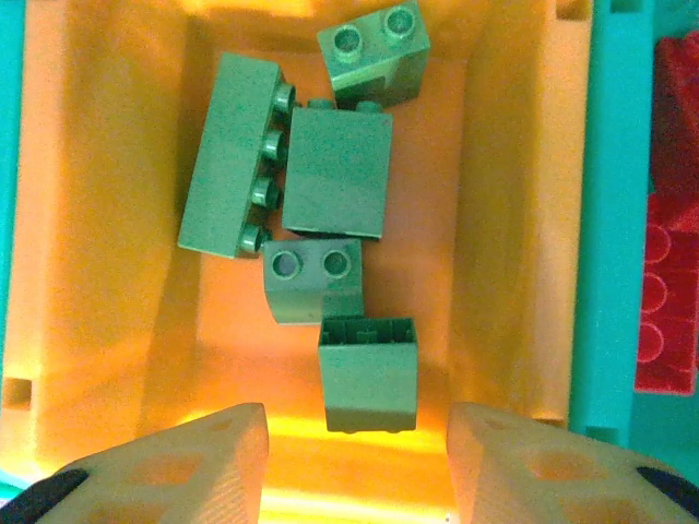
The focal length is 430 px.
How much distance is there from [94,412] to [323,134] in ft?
0.327

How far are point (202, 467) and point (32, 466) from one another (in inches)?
2.22

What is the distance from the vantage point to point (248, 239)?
0.137m

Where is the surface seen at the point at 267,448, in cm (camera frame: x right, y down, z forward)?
(-1.9, 4.1, 9.5)

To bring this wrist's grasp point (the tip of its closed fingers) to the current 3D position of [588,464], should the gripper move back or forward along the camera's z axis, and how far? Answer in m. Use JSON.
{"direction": "back", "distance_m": 0.027}

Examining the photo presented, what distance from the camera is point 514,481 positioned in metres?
0.060

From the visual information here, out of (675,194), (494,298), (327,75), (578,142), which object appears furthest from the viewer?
(327,75)

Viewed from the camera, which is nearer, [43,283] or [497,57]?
[43,283]

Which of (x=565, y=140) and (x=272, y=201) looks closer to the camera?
(x=565, y=140)

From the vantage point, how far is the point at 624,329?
3.31 inches

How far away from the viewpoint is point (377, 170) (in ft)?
0.433

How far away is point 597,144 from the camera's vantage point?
0.085 m

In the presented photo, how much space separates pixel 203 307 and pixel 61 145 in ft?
0.261

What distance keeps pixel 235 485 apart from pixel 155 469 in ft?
0.044

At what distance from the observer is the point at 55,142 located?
0.305 ft

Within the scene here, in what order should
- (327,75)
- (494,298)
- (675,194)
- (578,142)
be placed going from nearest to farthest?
(578,142), (494,298), (675,194), (327,75)

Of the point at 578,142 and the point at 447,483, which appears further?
the point at 447,483

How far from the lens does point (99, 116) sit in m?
0.103

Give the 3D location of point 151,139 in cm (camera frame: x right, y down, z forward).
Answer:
(-5.8, -3.7, 12.4)

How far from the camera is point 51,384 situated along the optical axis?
9.5cm

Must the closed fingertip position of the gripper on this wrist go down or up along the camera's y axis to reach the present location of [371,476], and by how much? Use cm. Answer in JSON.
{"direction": "down", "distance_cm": 3.0}

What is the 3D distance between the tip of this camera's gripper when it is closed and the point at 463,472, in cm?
2.4

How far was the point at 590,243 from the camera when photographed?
3.35 inches

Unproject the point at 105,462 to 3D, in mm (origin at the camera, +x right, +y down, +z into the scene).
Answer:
(-38, 31, 66)

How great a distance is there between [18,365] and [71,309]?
0.015 metres

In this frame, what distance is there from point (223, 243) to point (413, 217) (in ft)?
0.223

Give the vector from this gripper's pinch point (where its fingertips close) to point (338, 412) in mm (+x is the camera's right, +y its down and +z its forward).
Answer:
(-6, 15, 51)
